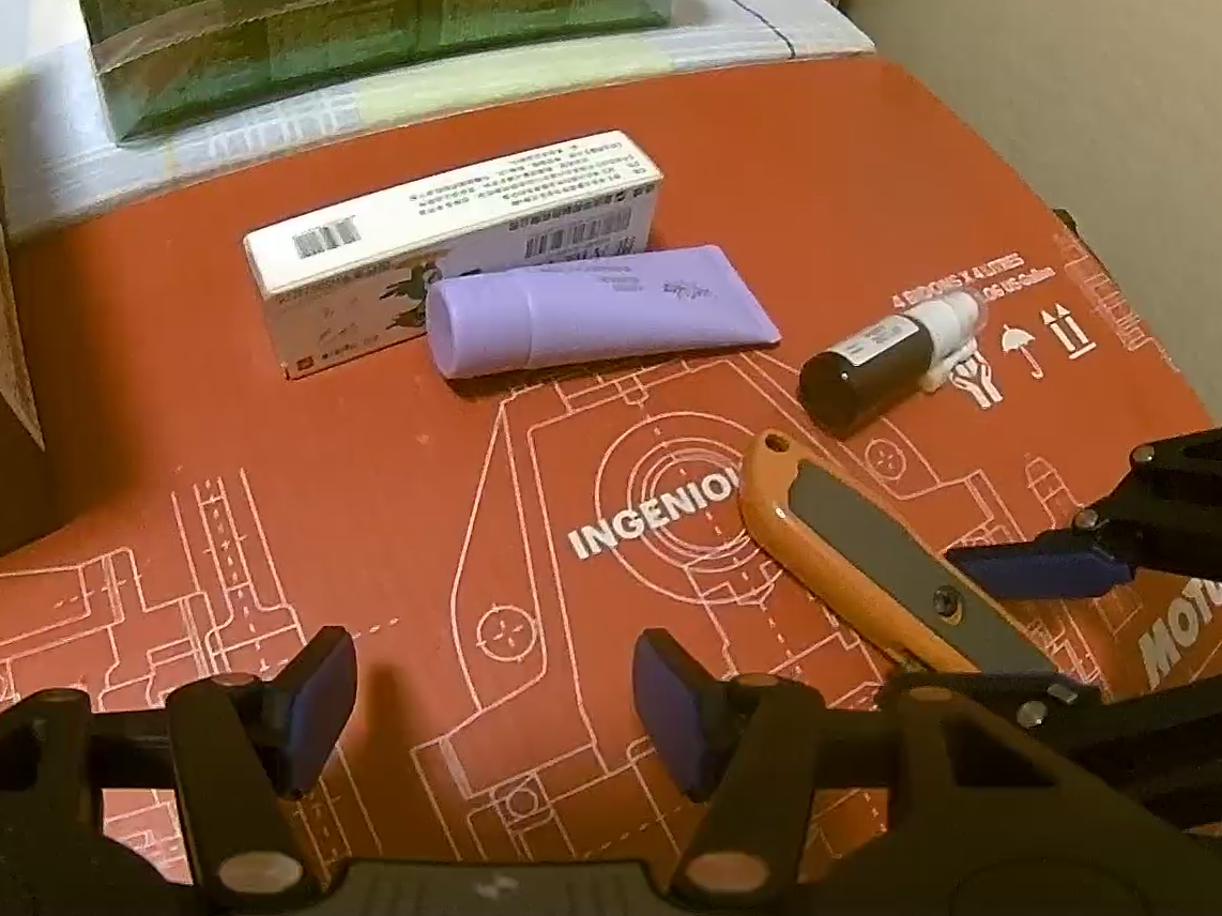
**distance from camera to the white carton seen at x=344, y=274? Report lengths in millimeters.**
209 mm from the camera.

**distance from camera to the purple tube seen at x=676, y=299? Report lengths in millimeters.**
239 mm from the camera.

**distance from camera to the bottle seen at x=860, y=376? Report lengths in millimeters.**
220 mm from the camera.

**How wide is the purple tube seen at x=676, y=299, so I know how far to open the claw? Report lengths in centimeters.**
About 3.0 cm across.

